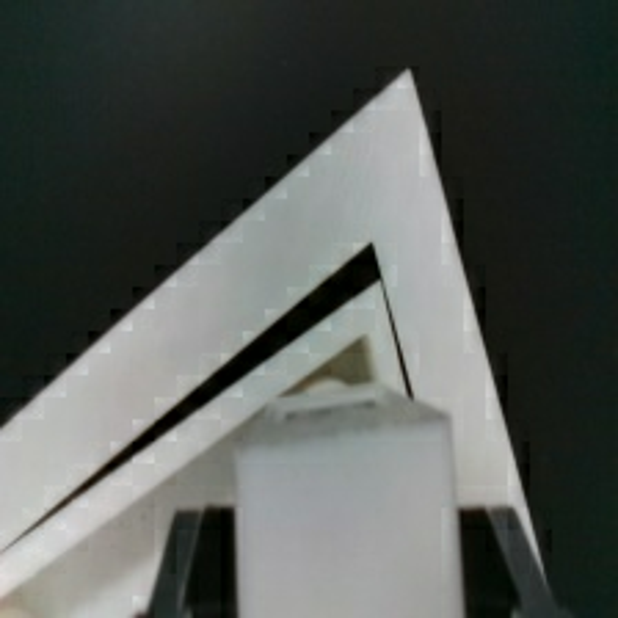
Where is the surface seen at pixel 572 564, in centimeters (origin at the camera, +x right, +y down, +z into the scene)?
(8.3, 4.7, 14.1)

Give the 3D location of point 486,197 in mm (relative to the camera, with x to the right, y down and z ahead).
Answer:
(56, -19, 141)

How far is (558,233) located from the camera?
0.138 meters

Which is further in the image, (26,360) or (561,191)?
(26,360)

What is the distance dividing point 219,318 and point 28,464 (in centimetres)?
6.7

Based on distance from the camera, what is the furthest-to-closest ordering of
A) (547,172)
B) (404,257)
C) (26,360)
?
(26,360)
(547,172)
(404,257)

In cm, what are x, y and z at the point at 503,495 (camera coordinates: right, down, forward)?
(5.0, 2.8, 11.5)

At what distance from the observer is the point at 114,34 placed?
157 mm

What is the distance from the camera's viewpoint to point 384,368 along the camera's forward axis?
118 millimetres

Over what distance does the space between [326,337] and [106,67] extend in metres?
0.105

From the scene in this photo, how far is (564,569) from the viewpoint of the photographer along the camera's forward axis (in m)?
0.141

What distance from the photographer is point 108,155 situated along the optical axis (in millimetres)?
159

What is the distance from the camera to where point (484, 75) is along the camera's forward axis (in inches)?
5.48

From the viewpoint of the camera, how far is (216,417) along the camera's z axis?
0.403 ft

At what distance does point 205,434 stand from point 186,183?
0.187 feet

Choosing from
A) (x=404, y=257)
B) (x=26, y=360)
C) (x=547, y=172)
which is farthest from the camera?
(x=26, y=360)

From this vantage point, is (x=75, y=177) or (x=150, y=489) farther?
(x=75, y=177)

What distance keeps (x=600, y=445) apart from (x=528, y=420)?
0.022 m

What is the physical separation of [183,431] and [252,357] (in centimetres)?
2.3

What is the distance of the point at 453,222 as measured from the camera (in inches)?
5.60

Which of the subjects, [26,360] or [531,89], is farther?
[26,360]

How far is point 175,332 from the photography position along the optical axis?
0.419 feet

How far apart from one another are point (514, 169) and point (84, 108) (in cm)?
15.0
